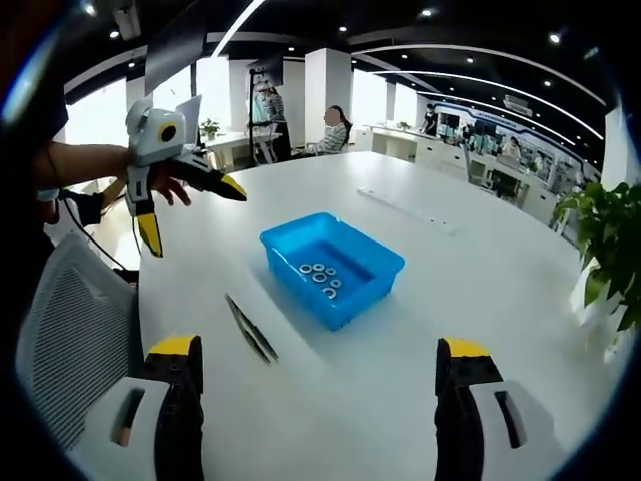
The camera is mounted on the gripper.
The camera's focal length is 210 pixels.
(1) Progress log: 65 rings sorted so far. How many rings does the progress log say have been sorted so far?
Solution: 65 rings
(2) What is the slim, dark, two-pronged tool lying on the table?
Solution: It is a pair of tweezers.
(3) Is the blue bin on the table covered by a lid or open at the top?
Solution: Open at the top
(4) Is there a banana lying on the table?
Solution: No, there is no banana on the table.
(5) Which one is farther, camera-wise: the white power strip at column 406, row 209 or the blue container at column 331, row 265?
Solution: The white power strip.
